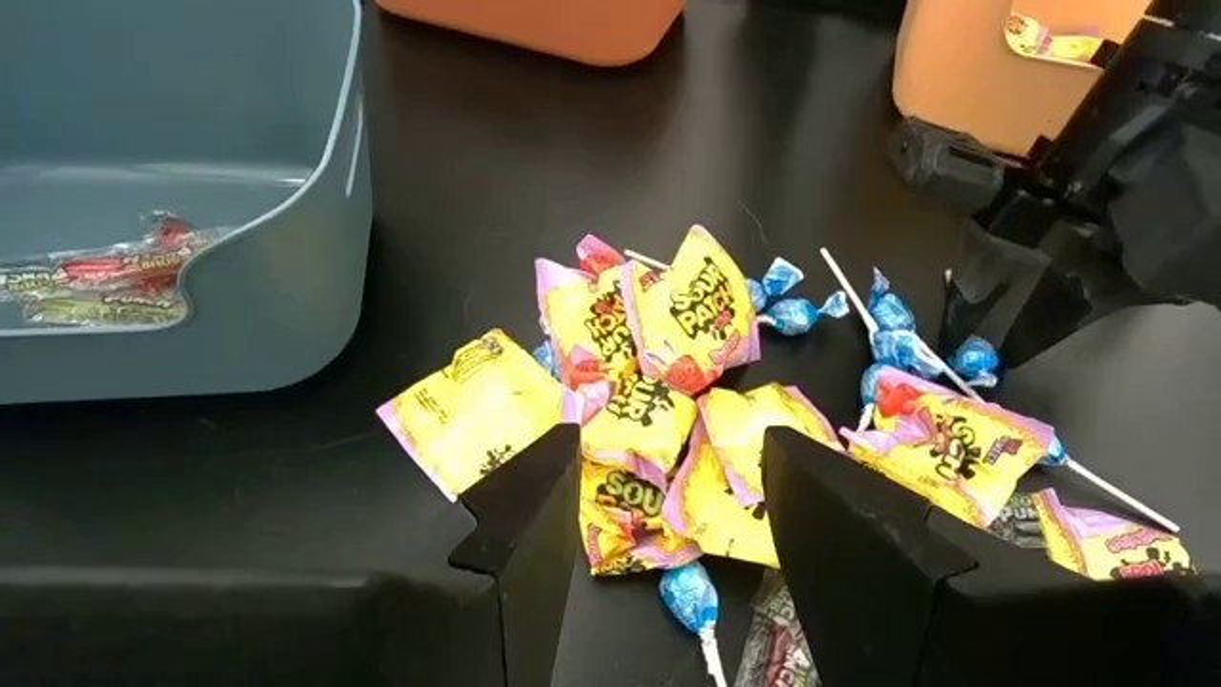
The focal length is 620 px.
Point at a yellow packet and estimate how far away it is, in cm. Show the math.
Pixel: (472, 413)
Edges: (413, 456), (538, 365)
Size in pixels = √((538 − 413)² + (456 − 365)²) = 155 px
Real size ≈ 6.9 cm
Distance from the camera = focal length × real size ÷ size in pixels = 620 × 6.9 ÷ 155 = 27.6 cm
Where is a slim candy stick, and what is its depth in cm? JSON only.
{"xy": [1075, 466], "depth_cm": 28.7}
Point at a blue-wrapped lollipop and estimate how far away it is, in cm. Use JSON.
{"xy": [689, 592], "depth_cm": 24.0}
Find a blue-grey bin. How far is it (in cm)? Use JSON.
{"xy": [180, 104], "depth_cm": 33.3}
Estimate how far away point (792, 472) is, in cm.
9.0
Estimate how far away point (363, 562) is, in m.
0.25
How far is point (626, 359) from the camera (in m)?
0.29
